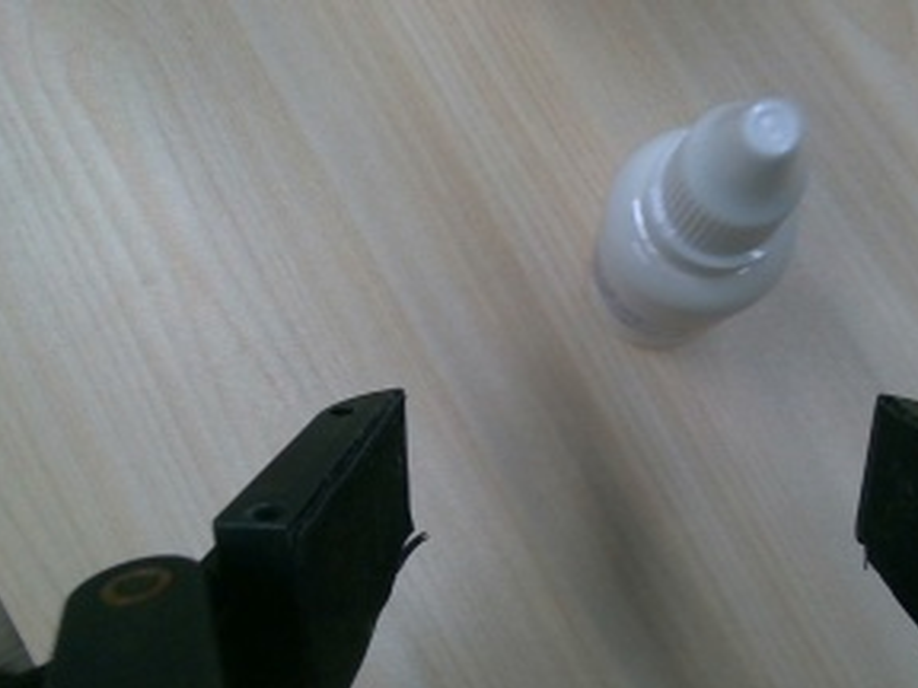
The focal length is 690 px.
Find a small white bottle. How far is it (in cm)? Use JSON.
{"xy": [699, 221], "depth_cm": 8.9}
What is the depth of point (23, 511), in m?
0.148
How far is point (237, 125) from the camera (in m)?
0.153
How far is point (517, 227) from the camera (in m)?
0.156
